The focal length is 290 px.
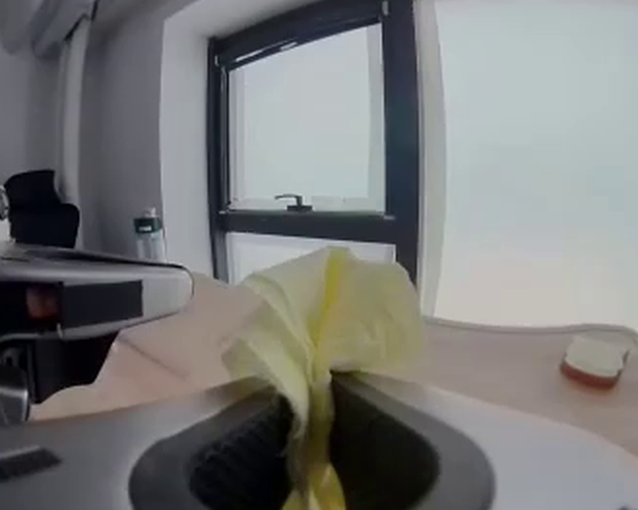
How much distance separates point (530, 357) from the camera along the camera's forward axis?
1.487 ft

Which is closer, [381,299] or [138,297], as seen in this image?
[381,299]

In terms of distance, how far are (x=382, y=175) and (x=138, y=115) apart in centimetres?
112.9

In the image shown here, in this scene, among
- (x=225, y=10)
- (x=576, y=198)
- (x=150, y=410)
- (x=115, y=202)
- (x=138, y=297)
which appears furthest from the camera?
(x=115, y=202)

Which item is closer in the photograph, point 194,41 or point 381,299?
point 381,299

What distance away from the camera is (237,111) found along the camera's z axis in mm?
1283

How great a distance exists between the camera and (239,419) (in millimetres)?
72

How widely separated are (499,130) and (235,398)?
1039mm

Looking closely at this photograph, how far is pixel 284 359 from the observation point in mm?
96

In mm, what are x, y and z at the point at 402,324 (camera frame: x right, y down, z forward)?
(31, 26, 107)

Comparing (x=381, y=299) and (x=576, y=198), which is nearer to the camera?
(x=381, y=299)

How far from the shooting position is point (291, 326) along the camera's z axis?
98mm

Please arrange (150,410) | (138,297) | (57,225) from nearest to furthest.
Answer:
(150,410) < (138,297) < (57,225)

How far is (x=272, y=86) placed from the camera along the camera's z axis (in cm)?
116.0

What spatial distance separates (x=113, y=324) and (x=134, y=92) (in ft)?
4.92

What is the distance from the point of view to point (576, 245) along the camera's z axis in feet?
2.45

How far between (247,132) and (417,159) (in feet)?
2.70

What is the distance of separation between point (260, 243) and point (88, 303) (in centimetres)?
124.0

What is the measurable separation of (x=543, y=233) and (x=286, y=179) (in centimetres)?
100.6

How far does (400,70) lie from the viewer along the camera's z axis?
832mm

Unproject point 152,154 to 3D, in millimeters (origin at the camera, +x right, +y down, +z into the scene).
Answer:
(-722, -424, 1114)

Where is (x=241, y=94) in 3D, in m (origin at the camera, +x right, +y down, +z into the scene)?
(-0.375, -0.767, 1.253)

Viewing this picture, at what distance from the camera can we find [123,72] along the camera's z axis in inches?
45.71
